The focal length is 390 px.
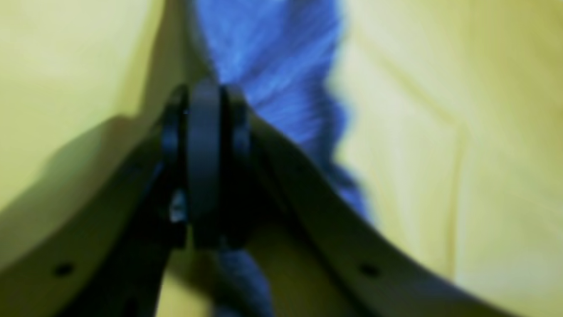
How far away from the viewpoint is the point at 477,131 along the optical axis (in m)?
0.282

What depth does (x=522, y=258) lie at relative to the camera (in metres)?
0.310

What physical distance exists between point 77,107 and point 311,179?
81 mm

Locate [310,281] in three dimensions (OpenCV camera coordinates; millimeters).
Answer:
(5, 21, 69)

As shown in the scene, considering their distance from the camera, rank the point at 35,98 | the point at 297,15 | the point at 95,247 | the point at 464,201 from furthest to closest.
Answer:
the point at 464,201
the point at 297,15
the point at 35,98
the point at 95,247

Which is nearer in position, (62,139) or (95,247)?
(95,247)

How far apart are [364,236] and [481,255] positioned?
0.774 feet

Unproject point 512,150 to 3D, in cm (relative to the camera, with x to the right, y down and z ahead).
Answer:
(17.3, -0.7, 31.8)

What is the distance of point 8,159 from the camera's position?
4.10 inches

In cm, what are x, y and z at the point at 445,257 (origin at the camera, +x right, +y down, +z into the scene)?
(9.4, 5.7, 24.3)

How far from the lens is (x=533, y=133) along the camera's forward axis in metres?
0.346

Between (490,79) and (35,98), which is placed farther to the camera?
(490,79)

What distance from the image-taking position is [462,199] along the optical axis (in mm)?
261

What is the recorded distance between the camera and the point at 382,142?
21.3 centimetres

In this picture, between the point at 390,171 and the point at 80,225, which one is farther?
the point at 390,171

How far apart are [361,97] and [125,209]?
0.156 metres

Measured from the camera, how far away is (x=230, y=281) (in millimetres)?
143

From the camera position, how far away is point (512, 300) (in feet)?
0.963

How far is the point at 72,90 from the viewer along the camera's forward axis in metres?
0.116

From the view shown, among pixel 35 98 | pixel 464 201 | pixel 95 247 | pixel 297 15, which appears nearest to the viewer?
pixel 95 247

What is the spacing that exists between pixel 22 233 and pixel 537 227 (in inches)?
14.04

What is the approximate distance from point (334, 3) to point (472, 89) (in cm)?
14.5
